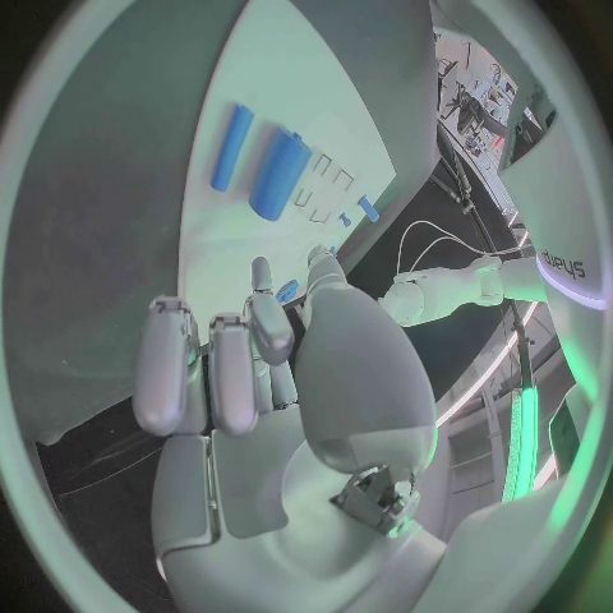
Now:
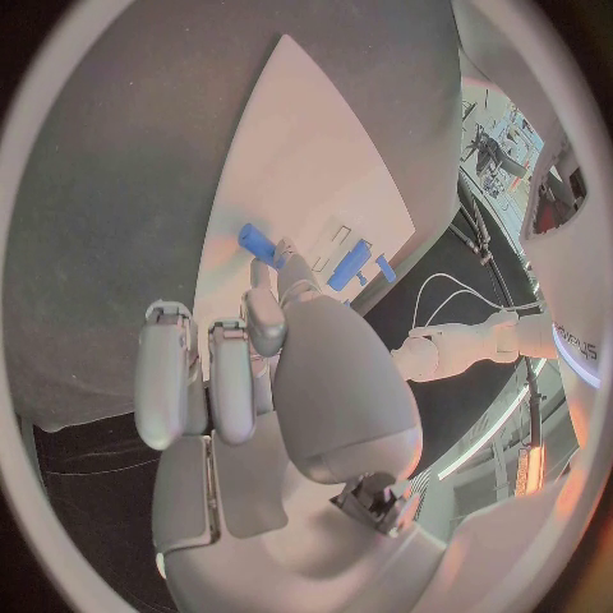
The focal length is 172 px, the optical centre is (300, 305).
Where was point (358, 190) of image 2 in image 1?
[338, 125]
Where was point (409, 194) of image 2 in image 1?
[388, 134]
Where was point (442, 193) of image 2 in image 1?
[421, 137]
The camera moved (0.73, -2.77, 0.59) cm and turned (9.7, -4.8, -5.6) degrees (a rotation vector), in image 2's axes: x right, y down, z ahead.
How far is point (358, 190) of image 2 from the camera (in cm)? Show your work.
Match in image 1: (338, 125)
Lens distortion: too large to triangulate
Depth ≈ 14.9 cm
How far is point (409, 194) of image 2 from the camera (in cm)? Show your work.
Match in image 1: (388, 134)
Lens distortion: too large to triangulate
Depth ≈ 20.1 cm
